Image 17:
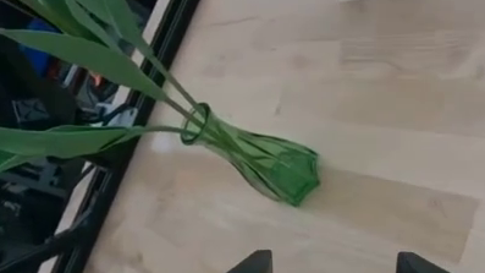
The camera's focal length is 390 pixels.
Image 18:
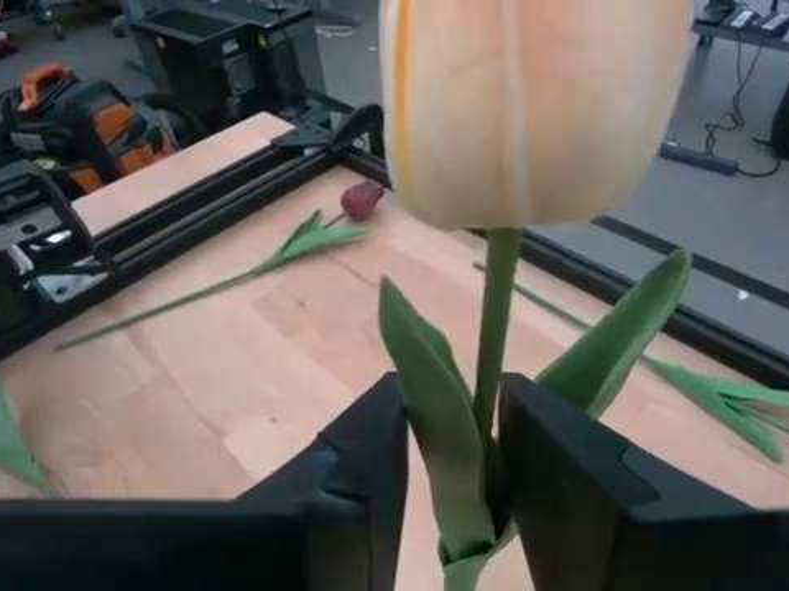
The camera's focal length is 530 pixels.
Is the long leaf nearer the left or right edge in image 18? Right.
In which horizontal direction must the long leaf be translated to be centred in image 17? Right.
